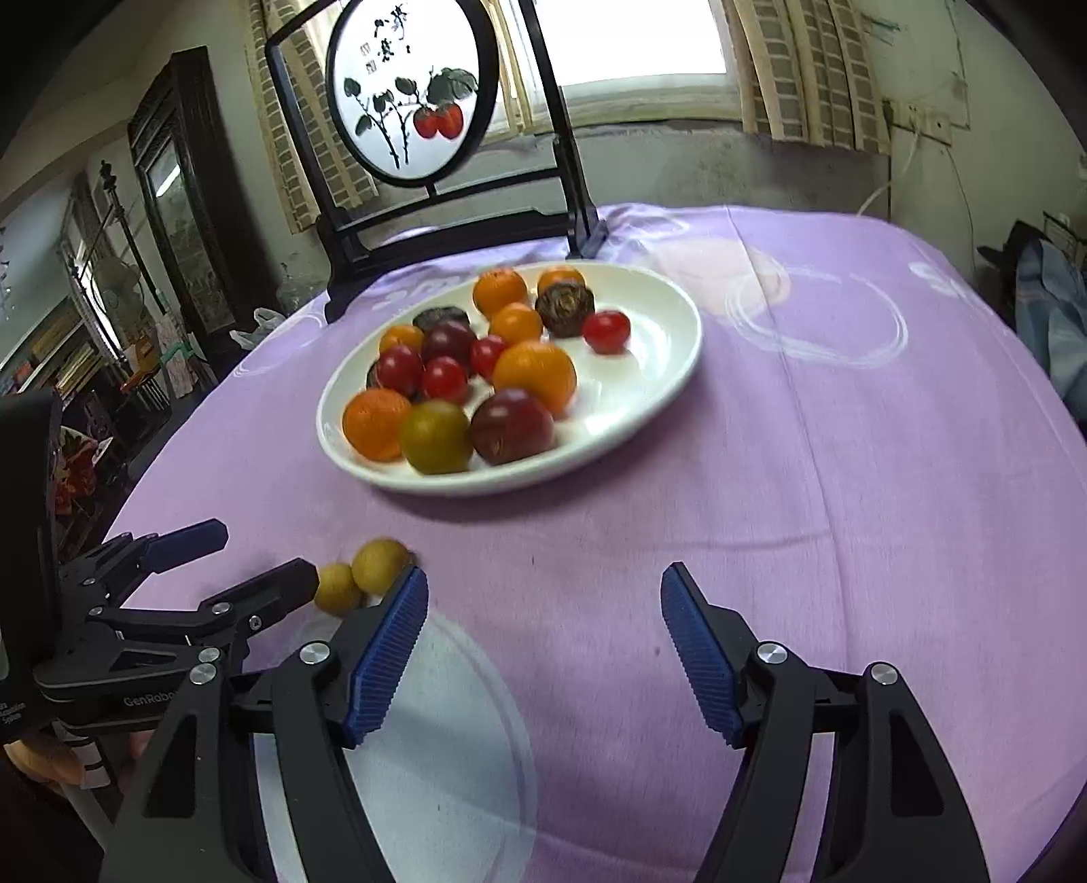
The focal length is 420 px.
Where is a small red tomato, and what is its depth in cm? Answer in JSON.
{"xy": [605, 329], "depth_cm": 25.0}
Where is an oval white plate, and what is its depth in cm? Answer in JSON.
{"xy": [620, 390], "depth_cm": 23.6}
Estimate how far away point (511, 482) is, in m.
0.18
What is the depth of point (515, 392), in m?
0.19
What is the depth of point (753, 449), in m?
0.19
